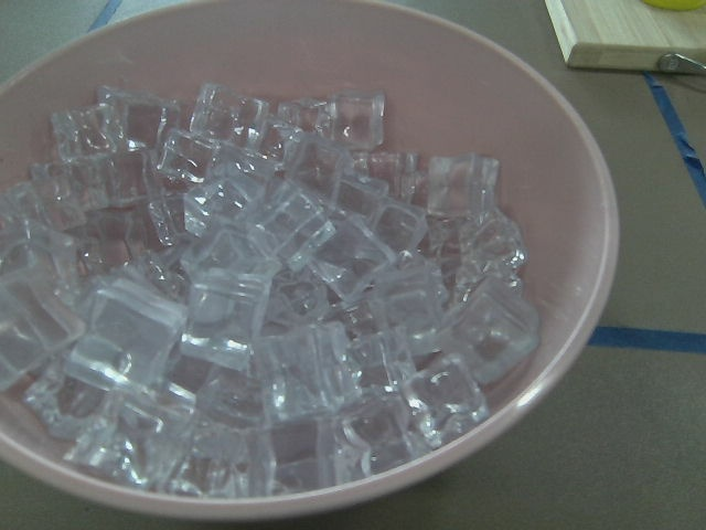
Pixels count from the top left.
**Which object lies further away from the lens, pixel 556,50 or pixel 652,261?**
pixel 556,50

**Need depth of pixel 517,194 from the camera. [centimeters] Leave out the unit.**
20.1

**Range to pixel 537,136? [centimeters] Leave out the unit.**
19.2

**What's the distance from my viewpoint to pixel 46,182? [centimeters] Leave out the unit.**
17.7

